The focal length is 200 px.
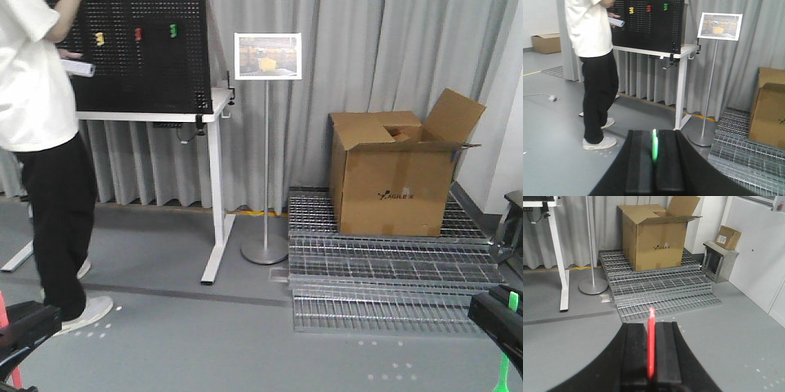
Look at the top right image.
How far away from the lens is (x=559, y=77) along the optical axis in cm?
340.2

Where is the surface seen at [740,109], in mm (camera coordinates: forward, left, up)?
(2205, -936, -190)

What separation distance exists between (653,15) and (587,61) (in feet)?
1.948

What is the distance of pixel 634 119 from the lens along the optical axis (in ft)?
7.184

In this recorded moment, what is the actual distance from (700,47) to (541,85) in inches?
95.41

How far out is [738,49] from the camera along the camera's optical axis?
195.3 cm

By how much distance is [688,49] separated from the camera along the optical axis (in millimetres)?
1621

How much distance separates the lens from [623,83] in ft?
8.979

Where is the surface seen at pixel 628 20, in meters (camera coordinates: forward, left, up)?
(1.629, 0.199, 0.569)

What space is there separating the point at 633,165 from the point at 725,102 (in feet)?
7.343

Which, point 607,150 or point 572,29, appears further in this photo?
point 607,150

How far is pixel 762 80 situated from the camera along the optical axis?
1541 mm

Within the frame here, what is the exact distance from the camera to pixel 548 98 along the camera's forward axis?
2.636 m

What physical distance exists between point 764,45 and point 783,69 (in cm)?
28.9

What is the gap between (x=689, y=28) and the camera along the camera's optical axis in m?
2.025

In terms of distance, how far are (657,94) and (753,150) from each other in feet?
4.113

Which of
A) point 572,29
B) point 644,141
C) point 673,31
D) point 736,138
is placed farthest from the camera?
point 736,138

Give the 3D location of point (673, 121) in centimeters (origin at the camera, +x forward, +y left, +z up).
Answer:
(217.8, -21.3, -32.6)

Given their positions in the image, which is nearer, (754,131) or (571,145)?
(754,131)

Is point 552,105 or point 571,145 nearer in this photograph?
point 571,145

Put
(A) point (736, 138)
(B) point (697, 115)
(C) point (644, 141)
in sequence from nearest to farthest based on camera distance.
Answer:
1. (C) point (644, 141)
2. (A) point (736, 138)
3. (B) point (697, 115)

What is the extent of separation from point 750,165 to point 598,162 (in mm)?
1113

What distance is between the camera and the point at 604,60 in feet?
4.586
